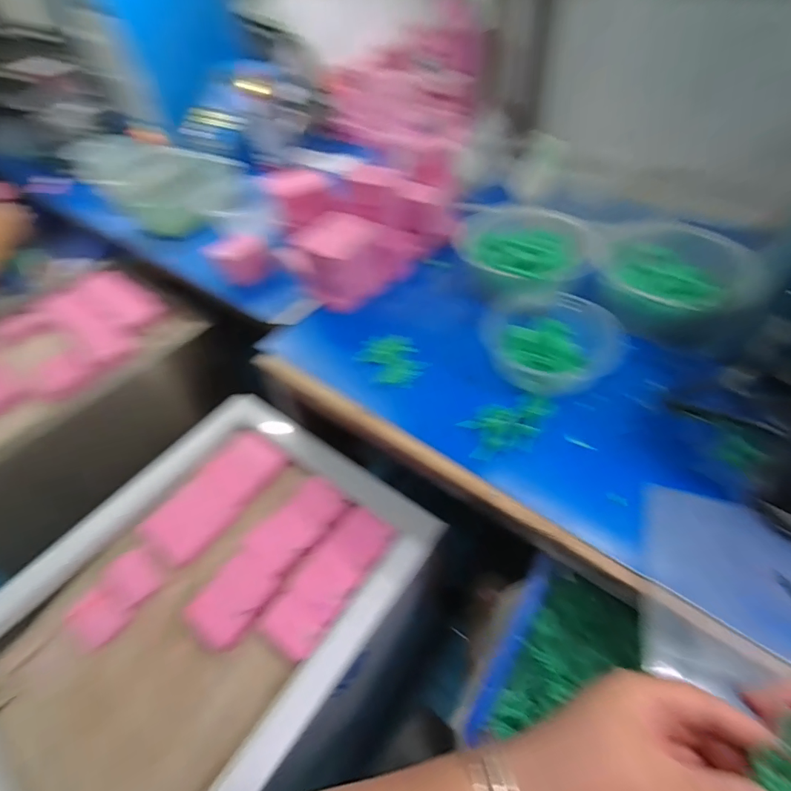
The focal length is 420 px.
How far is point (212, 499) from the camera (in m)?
0.612
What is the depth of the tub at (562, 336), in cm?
47.8
